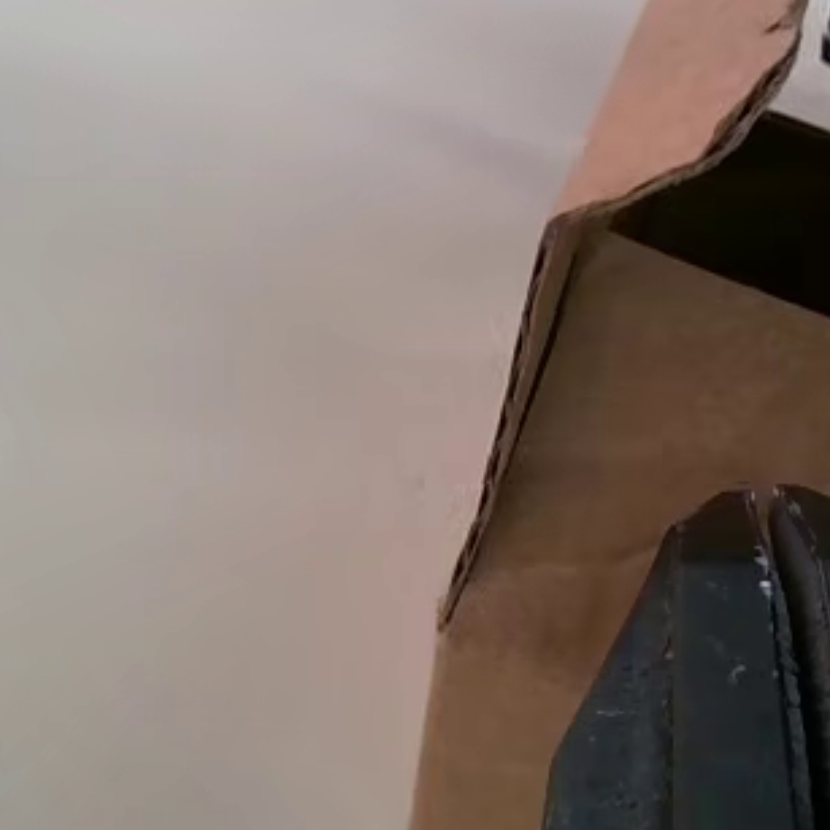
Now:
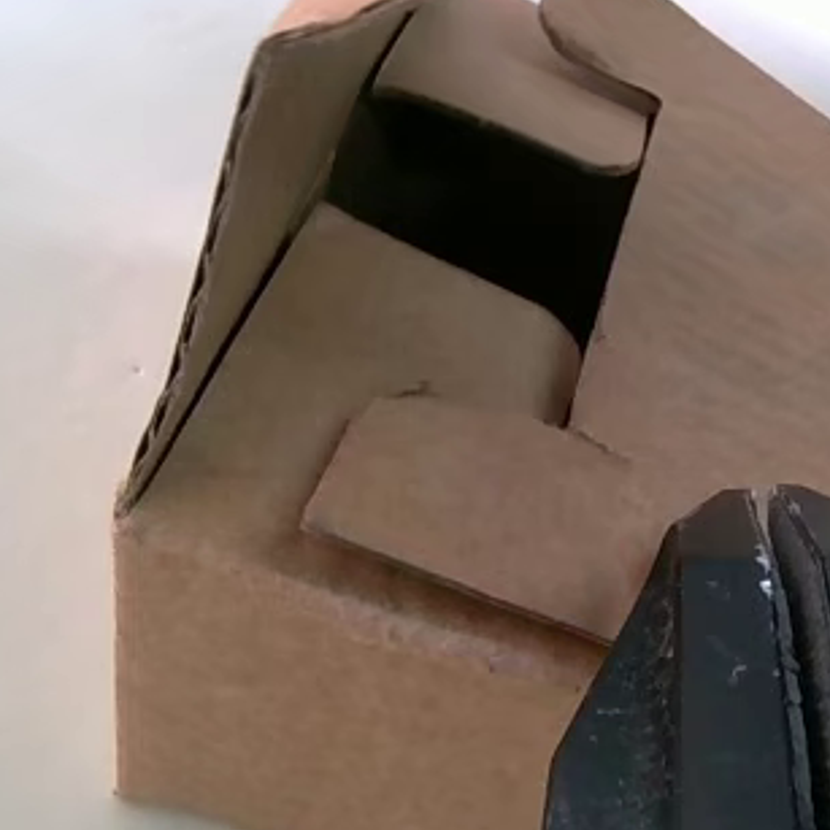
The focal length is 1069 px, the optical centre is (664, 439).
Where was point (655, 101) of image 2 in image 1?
moved
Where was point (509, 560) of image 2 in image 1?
hidden
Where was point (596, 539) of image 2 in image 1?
out of view
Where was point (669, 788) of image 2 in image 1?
on the gripper
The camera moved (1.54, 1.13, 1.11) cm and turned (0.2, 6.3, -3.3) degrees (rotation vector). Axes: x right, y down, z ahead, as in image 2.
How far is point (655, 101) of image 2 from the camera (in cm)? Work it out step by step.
In image 1: it moved, so can't triangulate
Depth ≈ 15.0 cm
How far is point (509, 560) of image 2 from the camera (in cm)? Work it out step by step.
In image 1: hidden, so can't triangulate
Depth ≈ 9.2 cm
